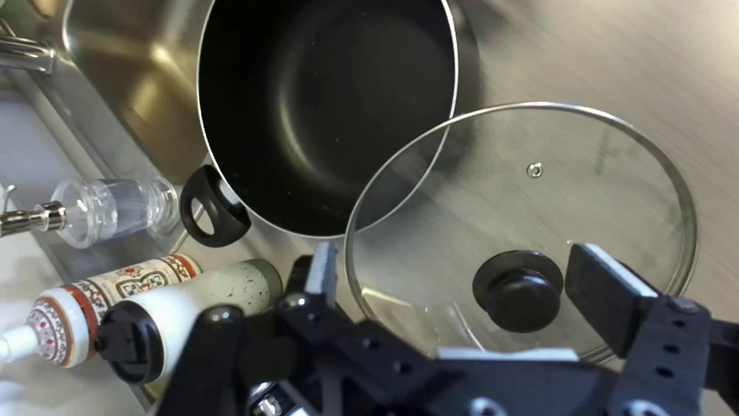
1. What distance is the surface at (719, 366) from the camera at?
It's about 113 millimeters away.
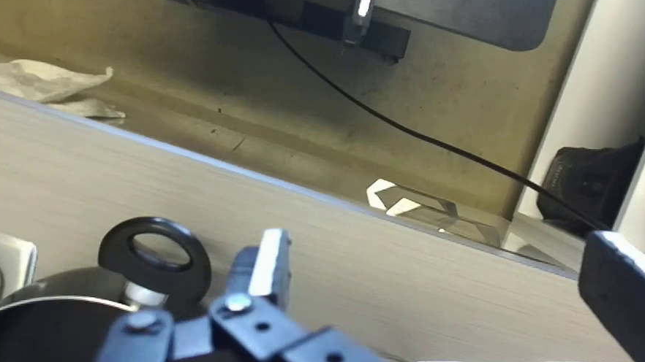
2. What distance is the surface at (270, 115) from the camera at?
It's about 1580 millimeters away.
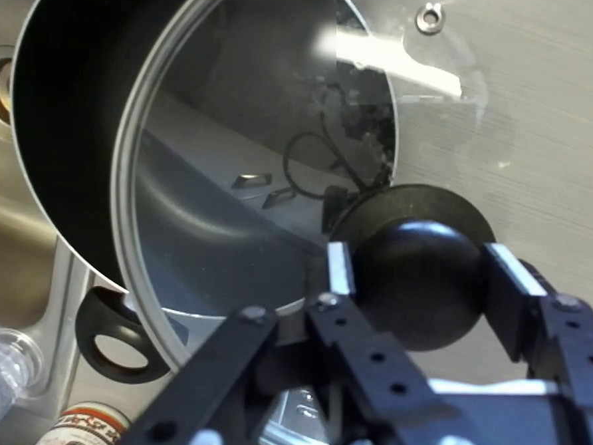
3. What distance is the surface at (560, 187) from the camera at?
It's about 386 millimeters away.
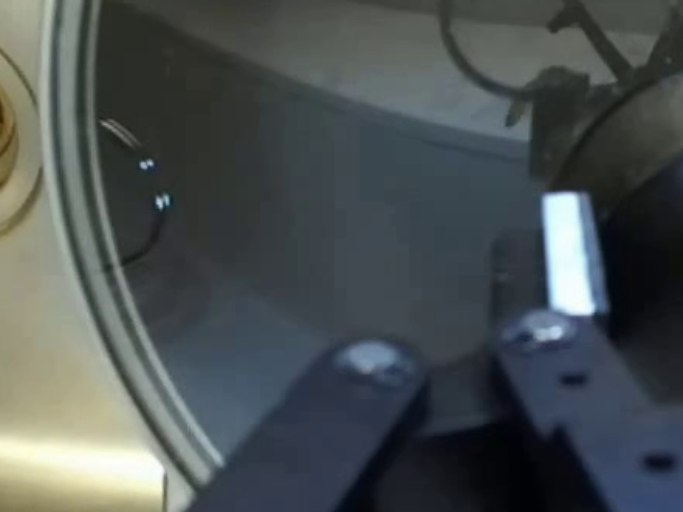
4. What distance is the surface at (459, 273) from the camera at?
It's about 228 millimeters away.
